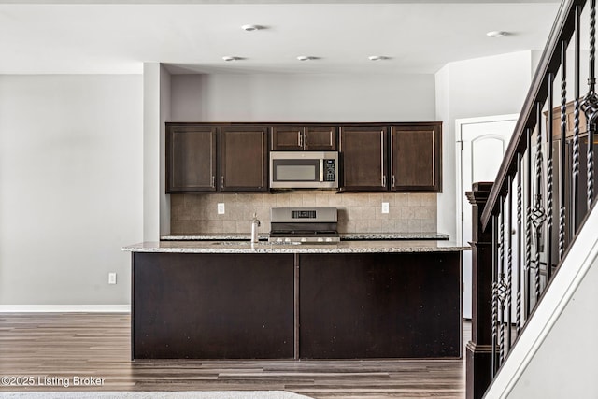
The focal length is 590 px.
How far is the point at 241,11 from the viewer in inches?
168

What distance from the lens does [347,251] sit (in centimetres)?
409

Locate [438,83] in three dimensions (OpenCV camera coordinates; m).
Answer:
(1.49, -1.24, 6.32)

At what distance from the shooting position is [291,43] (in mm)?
5160

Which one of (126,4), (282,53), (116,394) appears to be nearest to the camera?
(116,394)

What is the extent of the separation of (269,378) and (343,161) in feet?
9.52

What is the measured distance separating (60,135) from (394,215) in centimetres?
373

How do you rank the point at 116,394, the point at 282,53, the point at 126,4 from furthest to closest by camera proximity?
the point at 282,53 → the point at 126,4 → the point at 116,394

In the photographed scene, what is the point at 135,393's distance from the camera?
3.50 metres

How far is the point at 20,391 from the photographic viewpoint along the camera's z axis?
3578 mm

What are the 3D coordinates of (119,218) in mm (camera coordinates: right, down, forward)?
(-1933, 201, 6367)

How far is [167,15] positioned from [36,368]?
8.78ft

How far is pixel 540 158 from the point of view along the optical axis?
187cm

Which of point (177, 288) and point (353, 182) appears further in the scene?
point (353, 182)

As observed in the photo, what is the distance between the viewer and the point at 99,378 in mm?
3840

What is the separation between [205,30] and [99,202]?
2.54 metres

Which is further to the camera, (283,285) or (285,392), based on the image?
(283,285)

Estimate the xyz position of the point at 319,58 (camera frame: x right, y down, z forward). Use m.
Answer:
(0.19, -1.36, 5.70)

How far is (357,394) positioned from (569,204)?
1.84m

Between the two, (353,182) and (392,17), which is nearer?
(392,17)

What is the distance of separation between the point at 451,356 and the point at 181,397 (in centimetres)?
195

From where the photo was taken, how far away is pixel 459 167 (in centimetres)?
597

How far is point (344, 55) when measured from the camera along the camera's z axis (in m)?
5.60
